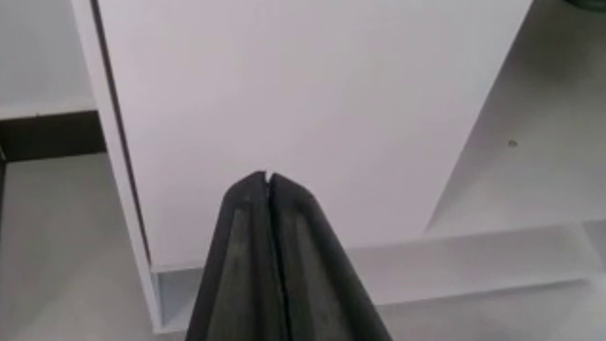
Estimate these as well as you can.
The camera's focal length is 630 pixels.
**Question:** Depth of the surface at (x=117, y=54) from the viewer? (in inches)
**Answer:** 11 inches

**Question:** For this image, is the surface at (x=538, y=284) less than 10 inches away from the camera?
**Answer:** no

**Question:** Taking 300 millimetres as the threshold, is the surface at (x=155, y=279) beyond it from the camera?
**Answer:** yes

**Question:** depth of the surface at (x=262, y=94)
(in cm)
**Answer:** 32 centimetres

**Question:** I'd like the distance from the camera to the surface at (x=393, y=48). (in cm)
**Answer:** 32 centimetres

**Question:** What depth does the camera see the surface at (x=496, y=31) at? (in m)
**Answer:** 0.32 metres

